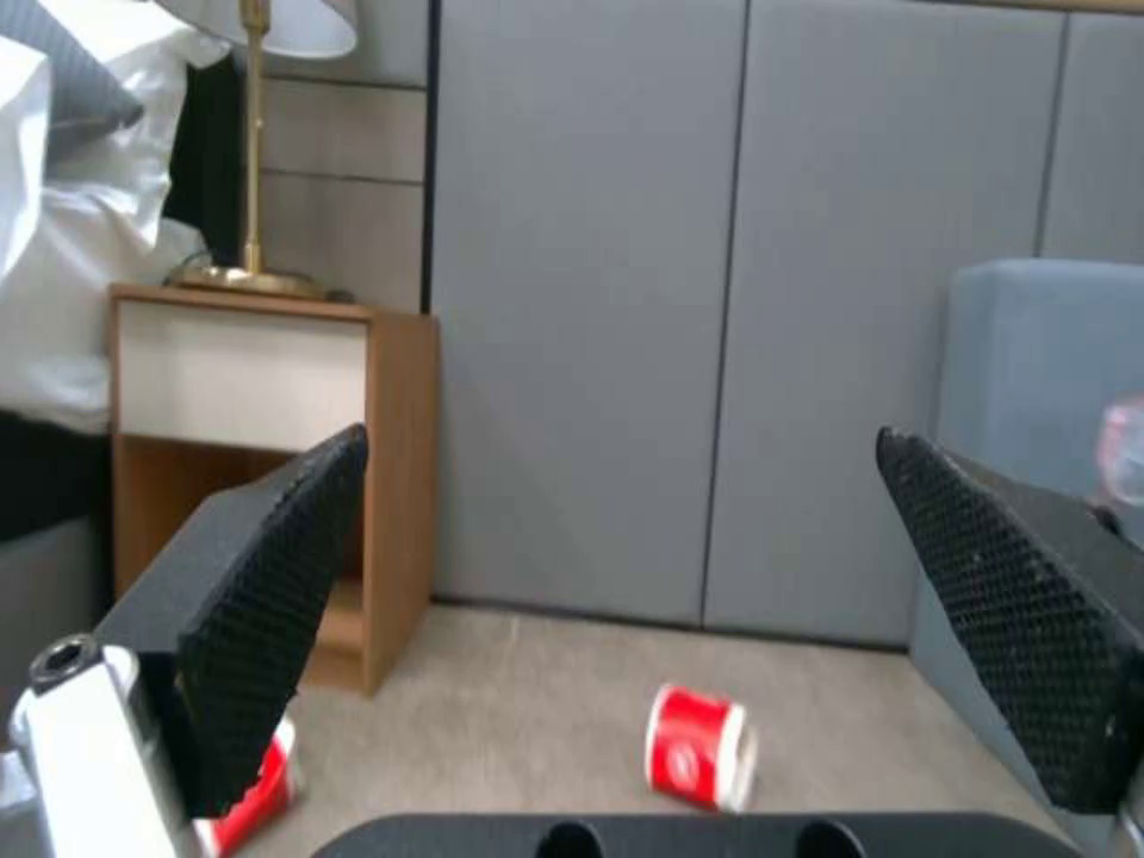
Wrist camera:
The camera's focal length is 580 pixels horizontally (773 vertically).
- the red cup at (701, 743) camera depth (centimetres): 68
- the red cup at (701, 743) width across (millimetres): 132
